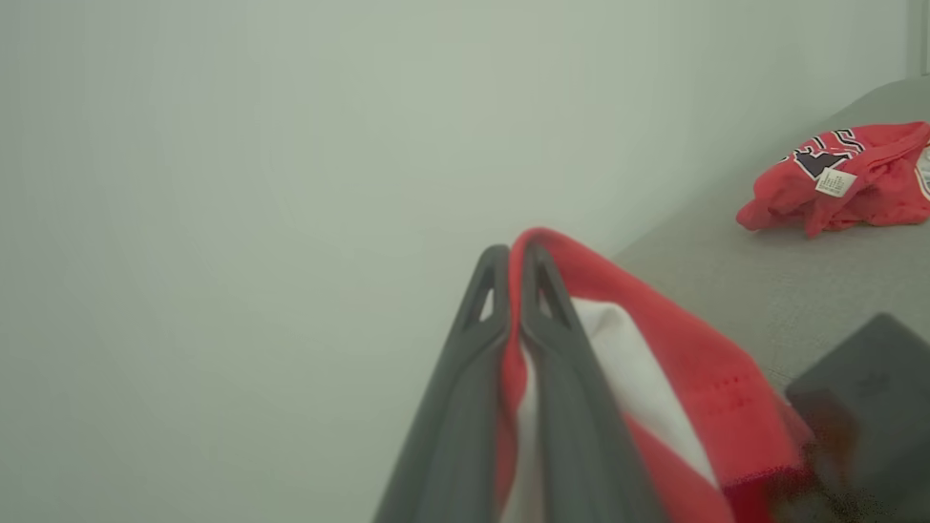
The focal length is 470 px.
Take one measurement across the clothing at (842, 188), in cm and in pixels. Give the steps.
Physical size ≈ 11.3 cm
Opposite edges: (835, 131), (848, 226)
Size in the image = sqrt((848 - 835)^2 + (226 - 131)^2) = 96 px
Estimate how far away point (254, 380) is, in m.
0.55
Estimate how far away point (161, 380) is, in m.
0.49
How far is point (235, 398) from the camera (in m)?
0.54
